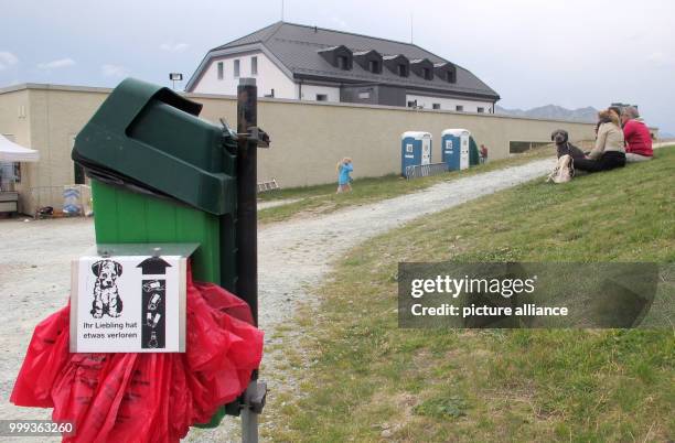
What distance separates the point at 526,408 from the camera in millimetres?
3881

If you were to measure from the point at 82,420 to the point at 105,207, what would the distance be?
0.82 meters

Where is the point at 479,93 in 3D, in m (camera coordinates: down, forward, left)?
(-12.07, 66.06, -13.32)

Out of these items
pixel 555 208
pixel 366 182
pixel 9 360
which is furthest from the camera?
pixel 366 182

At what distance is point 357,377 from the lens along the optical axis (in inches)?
198

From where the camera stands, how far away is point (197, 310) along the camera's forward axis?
243cm

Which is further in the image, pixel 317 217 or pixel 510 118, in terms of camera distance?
pixel 510 118

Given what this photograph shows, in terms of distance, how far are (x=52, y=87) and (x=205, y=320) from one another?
22.3 m

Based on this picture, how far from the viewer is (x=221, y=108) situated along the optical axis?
26.2 meters

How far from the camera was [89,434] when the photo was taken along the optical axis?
7.63 feet

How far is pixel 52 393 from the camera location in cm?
239

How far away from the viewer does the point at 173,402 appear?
7.75 feet

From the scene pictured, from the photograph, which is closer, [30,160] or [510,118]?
[30,160]

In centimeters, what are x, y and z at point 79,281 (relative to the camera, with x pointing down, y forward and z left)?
(21, 240, 88)

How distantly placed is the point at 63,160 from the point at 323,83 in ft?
103

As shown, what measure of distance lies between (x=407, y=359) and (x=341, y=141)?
25.5m

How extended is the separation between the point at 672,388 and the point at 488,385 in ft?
3.41

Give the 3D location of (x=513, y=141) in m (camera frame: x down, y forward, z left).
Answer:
(-4.40, 38.72, -9.69)

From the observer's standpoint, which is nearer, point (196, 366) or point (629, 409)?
point (196, 366)

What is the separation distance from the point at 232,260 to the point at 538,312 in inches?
119

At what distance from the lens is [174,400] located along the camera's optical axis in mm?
2369

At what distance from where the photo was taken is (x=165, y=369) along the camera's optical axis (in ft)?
7.75

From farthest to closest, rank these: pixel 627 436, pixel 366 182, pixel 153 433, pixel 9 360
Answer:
1. pixel 366 182
2. pixel 9 360
3. pixel 627 436
4. pixel 153 433
